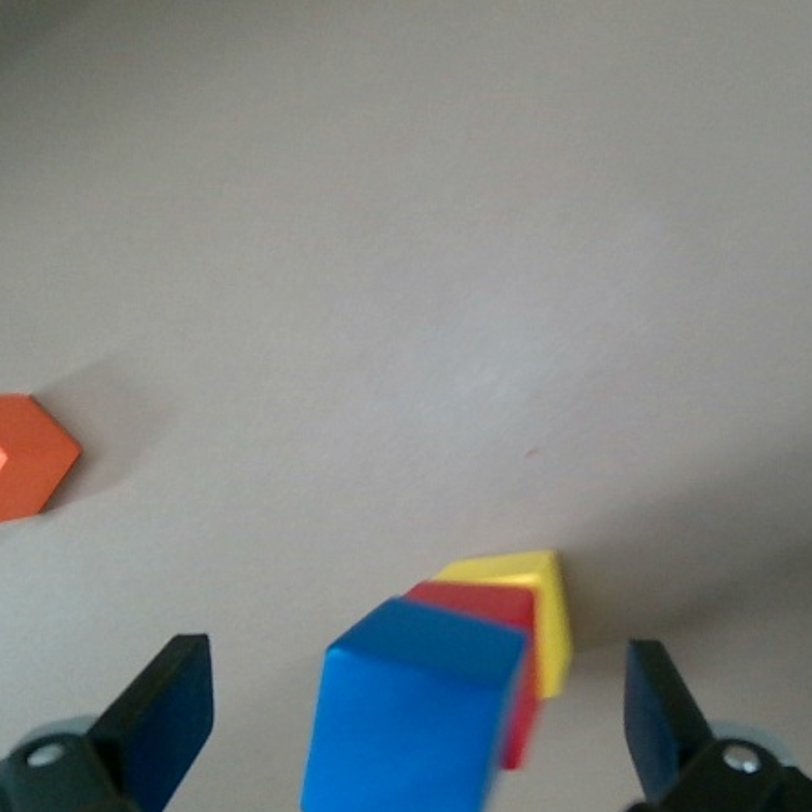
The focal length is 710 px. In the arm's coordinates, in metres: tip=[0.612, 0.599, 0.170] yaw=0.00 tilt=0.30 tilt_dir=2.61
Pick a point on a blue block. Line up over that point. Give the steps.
Blue block: at (410, 734)
Where the gripper would land: (435, 649)
Offset right in the image ≈ -0.004 m
Offset up in the image ≈ -0.018 m
Image right, in the arm's axes = (cos(yaw), sin(yaw)) = (cos(0.00), sin(0.00)) = (1.000, 0.000)
Image up, in the arm's axes = (-sin(yaw), cos(yaw)) = (0.000, 1.000)
Move = offset right · image right + offset up · image up = -0.004 · (1.000, 0.000) + (-0.018) · (0.000, 1.000) = (-0.004, -0.018) m
New position = tip + move = (0.612, 0.599) + (-0.004, -0.018) = (0.608, 0.581) m
Length of the move = √((-0.004)² + (-0.018)²) = 0.018 m
Lined up before the move (within 0.02 m)? 0.018 < 0.02, so yes
